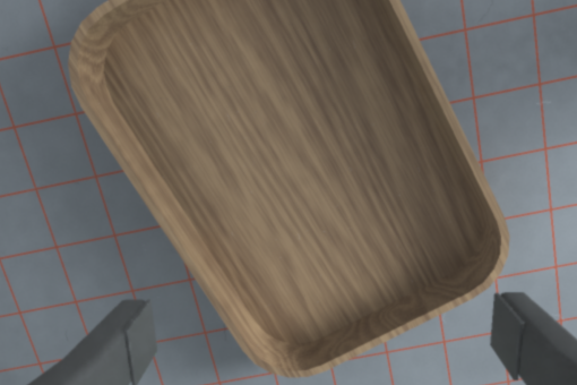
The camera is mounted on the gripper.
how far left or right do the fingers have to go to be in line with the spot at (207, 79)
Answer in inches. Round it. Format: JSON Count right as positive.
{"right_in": -2}
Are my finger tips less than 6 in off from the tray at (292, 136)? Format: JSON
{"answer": true}
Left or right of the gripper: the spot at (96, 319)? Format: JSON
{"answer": "left"}
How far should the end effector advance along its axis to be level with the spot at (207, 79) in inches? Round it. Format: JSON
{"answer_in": 4}
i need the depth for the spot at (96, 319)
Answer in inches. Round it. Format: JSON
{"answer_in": 9}
